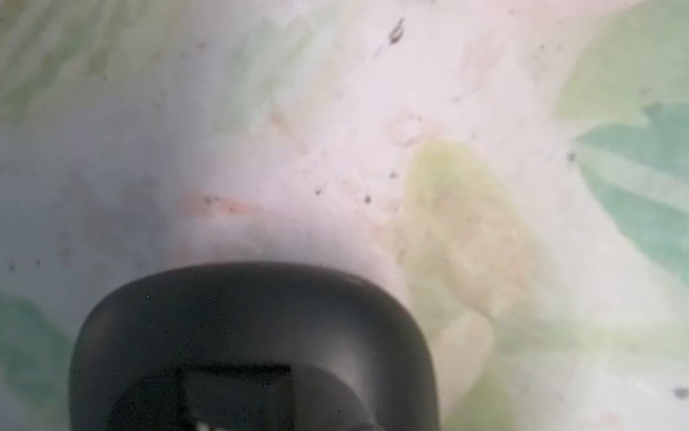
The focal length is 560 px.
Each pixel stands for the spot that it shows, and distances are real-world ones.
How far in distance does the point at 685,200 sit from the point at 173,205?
81mm

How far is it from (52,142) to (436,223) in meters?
0.07

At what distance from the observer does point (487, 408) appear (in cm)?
9.6

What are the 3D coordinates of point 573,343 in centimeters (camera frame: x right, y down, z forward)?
(3.5, 1.9, 9.4)

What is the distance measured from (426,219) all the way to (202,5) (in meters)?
0.05

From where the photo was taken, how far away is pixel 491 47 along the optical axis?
9.1 cm

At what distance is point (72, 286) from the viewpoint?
100 millimetres

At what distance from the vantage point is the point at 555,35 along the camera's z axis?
0.09m

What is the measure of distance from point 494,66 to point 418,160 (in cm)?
1.8

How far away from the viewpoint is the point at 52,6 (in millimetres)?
96

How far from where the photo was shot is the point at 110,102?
97 mm

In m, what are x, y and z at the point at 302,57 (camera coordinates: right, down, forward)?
(-0.008, -0.024, 0.093)

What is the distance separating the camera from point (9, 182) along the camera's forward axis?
0.10m

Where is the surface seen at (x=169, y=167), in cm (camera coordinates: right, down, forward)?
(-3.2, -0.8, 9.7)

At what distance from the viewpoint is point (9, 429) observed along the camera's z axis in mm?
103

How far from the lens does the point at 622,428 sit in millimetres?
95

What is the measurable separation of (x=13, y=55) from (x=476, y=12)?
3.22 inches
